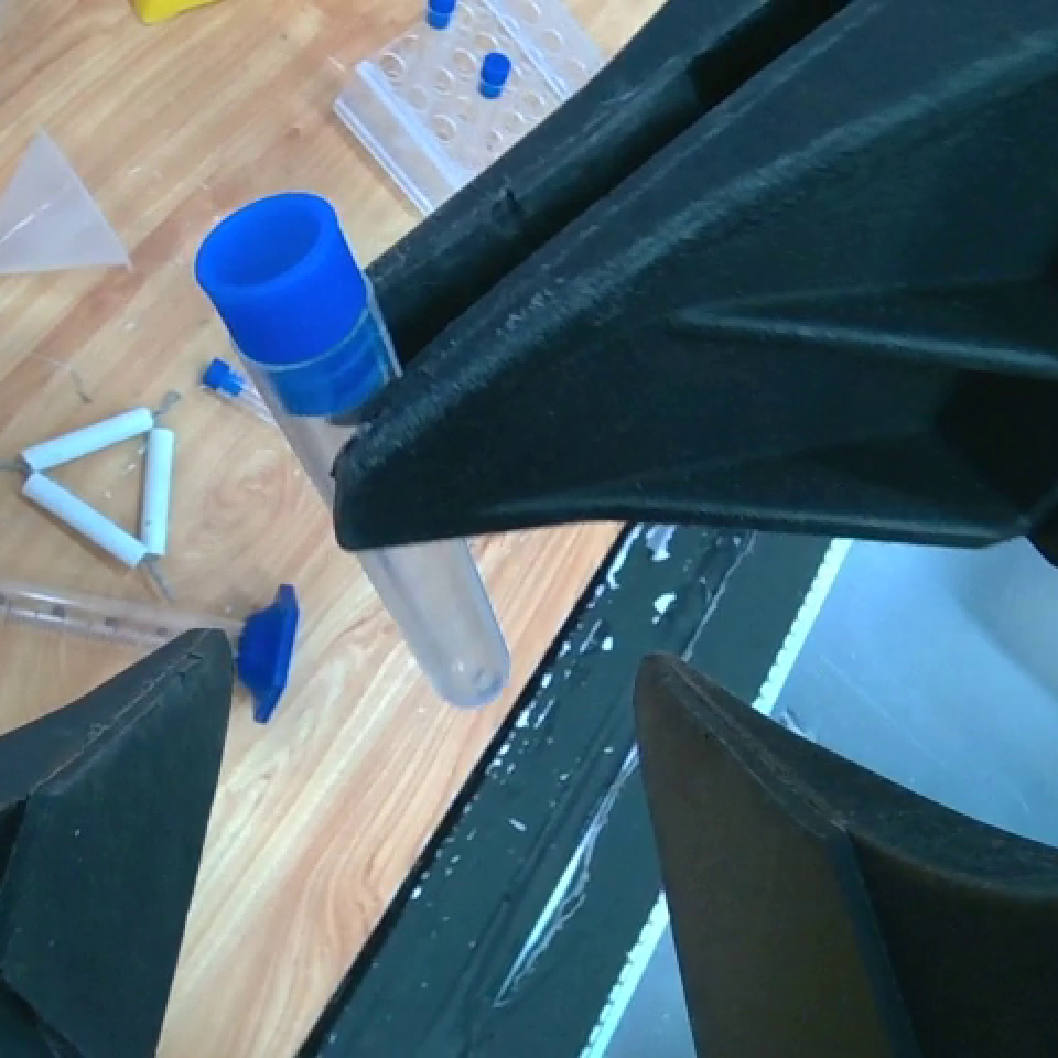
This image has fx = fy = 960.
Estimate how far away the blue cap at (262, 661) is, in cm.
39.8
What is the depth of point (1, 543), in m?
0.381
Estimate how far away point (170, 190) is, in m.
0.434
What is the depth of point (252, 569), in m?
0.424
